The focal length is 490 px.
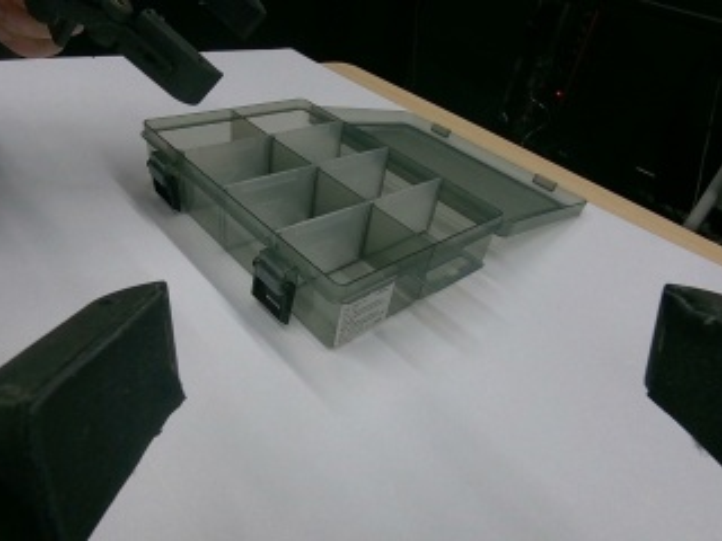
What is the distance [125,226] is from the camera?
29.1 cm

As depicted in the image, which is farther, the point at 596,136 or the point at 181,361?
the point at 596,136

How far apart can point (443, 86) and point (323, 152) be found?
140.5cm

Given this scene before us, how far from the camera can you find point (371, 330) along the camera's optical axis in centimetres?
25.2

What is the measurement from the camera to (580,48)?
70.92 inches

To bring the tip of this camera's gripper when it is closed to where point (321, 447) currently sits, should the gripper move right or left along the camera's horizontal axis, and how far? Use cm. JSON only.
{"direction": "left", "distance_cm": 2.6}

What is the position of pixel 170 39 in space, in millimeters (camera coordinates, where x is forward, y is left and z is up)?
(233, 90, 110)

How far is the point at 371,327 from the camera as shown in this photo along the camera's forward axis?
25.2 centimetres

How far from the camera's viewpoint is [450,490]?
0.620ft

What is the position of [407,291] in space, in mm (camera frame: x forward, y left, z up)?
(255, -24, -11)

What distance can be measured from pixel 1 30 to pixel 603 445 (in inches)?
14.06

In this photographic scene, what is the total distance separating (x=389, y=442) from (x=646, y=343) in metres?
0.171

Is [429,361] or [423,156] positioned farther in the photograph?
[423,156]

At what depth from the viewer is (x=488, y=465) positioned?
20.0cm

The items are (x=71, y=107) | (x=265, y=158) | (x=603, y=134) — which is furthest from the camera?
(x=603, y=134)

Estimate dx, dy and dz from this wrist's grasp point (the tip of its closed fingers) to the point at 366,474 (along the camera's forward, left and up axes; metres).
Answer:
(0.077, 0.008, -0.073)

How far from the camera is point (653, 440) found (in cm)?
22.2

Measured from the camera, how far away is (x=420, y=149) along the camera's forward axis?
0.441 m

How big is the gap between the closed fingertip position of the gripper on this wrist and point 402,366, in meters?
0.130

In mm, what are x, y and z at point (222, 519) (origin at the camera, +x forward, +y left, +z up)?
(169, 47, -86)

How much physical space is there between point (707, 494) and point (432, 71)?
5.173 ft

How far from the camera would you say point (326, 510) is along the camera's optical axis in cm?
17.6

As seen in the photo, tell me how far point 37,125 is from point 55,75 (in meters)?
0.115

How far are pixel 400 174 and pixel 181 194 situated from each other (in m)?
0.142

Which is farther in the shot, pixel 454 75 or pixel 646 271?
pixel 454 75

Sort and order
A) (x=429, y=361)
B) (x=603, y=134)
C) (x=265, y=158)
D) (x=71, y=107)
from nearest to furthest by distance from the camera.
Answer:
(x=429, y=361), (x=265, y=158), (x=71, y=107), (x=603, y=134)

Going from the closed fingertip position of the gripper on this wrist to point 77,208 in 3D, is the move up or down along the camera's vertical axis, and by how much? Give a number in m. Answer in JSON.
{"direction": "up", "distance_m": 0.044}
